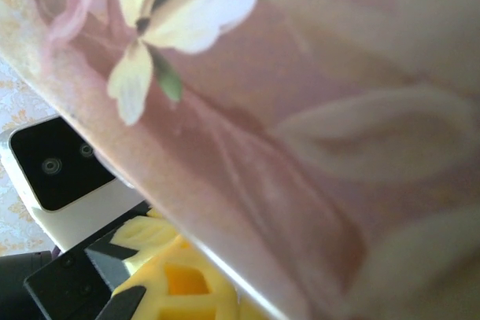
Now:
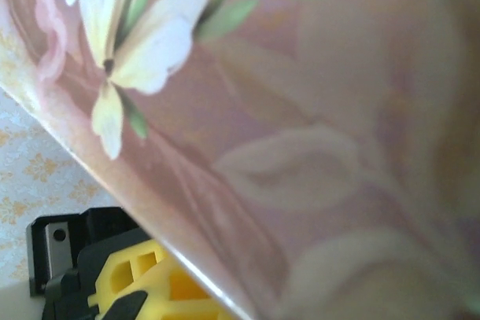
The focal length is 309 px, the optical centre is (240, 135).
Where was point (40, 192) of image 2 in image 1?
hidden
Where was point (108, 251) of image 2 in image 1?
moved
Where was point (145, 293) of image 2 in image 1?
on the gripper
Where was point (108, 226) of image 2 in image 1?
hidden
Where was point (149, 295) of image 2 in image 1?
on the gripper
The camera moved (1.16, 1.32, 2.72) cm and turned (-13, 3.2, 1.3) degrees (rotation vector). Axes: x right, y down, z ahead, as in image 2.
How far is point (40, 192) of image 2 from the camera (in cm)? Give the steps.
Same point in image 1: hidden, so can't triangulate
Estimated depth ≈ 57.7 cm
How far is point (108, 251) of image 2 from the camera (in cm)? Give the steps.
Same point in image 1: it moved, so can't triangulate
Estimated depth ≈ 11.9 cm
